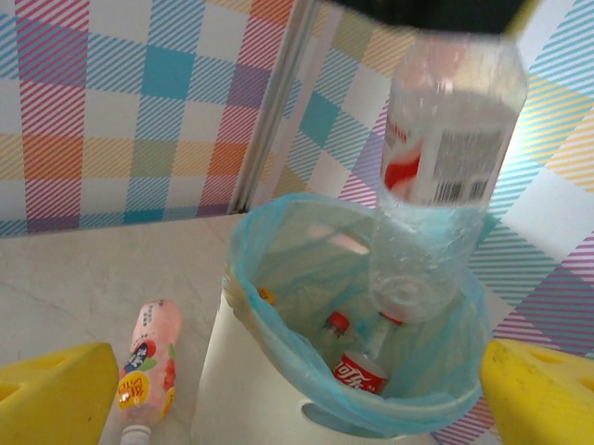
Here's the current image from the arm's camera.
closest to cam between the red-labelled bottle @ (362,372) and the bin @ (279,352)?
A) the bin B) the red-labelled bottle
A
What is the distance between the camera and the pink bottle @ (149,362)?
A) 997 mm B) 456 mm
B
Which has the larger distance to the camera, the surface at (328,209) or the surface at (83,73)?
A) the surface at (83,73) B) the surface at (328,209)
A
